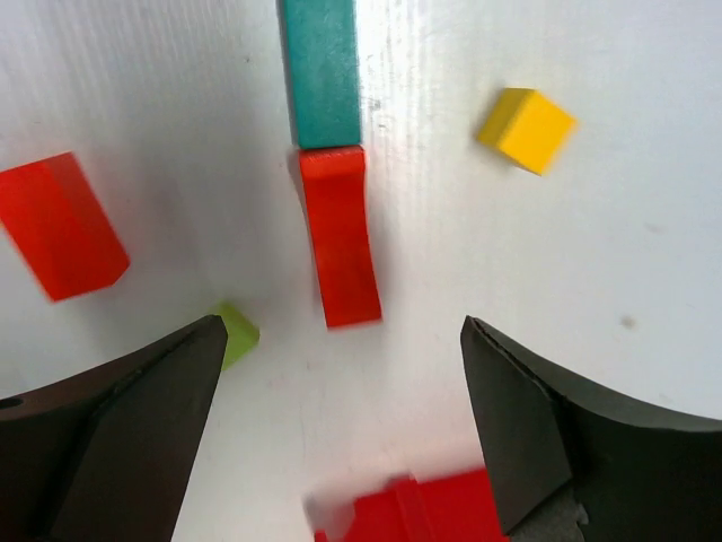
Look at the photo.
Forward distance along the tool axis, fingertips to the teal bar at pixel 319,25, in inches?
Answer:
About 3.4 in.
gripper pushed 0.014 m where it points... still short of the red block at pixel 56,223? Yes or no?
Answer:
Yes
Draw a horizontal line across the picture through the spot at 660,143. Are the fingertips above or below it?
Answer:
In the picture, the fingertips are below the spot at 660,143.
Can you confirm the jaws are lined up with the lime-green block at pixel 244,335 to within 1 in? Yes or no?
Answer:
No
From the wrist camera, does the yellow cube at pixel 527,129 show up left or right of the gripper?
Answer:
That's right.
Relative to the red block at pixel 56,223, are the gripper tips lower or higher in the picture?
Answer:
In the picture, the gripper tips appear lower than the red block at pixel 56,223.
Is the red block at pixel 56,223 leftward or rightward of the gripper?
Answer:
Easy: left.
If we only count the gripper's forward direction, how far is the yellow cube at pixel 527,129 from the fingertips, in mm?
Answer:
Estimated 71 mm.
